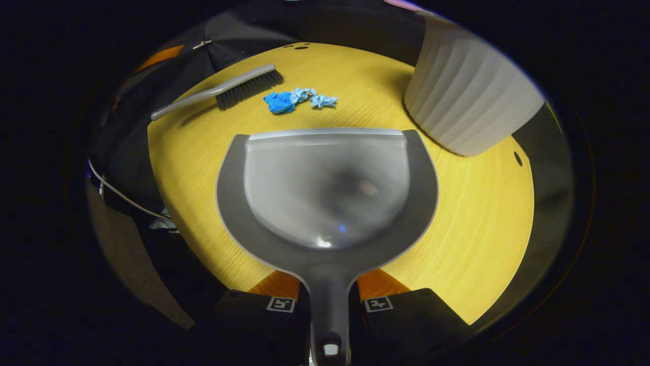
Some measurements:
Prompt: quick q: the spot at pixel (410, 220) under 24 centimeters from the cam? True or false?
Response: True

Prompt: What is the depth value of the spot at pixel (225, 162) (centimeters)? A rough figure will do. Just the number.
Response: 15

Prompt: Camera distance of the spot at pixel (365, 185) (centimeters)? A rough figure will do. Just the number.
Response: 16

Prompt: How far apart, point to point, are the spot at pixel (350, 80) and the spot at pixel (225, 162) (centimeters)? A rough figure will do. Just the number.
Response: 30

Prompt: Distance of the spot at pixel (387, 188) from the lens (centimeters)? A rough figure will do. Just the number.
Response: 16

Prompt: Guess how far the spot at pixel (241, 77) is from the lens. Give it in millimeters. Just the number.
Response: 218

